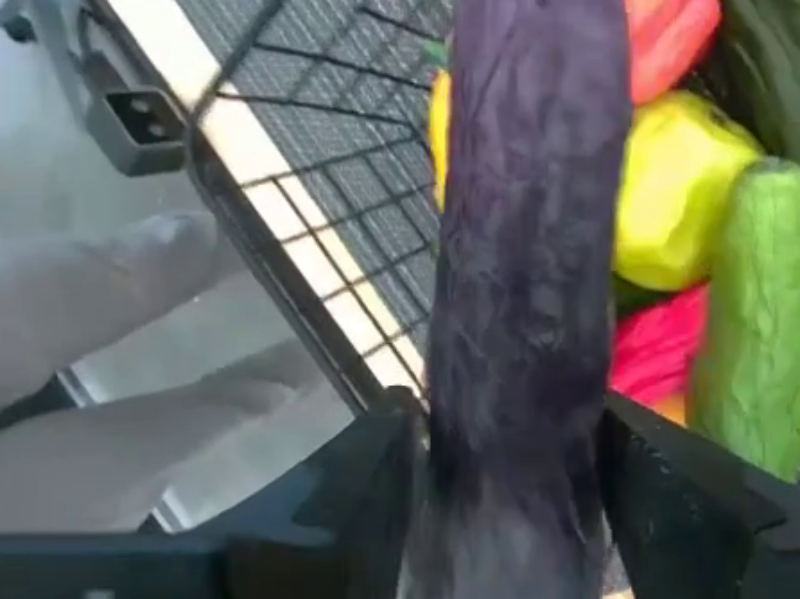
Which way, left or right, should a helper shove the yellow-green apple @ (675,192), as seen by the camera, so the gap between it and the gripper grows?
right

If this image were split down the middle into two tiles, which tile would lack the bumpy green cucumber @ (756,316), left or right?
left

